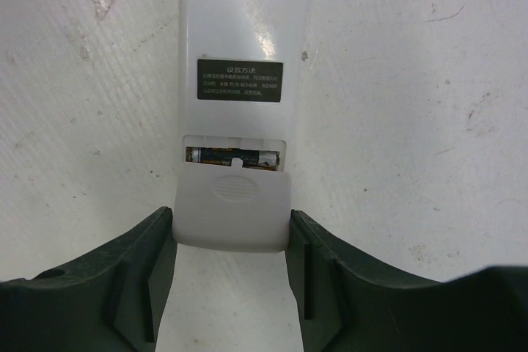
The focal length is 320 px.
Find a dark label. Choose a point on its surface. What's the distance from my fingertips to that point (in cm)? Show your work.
Where the fingertips would meet: pixel (230, 214), depth ≈ 14.9 cm
Dark label: pixel (244, 81), depth ≈ 13.9 cm
Ahead = object depth - fingertip depth = 13.9 - 14.9 = -1.0 cm
Right of the fingertips ≈ 0.6 cm
Down from the fingertips ≈ -5.9 cm
Distance = sqrt(ahead^2 + right^2 + down^2) = sqrt((-1.0)^2 + 0.6^2 + (-5.9)^2) = 6.0 cm
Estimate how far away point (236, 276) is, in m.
0.196
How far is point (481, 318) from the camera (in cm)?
3.7
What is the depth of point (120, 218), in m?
0.178
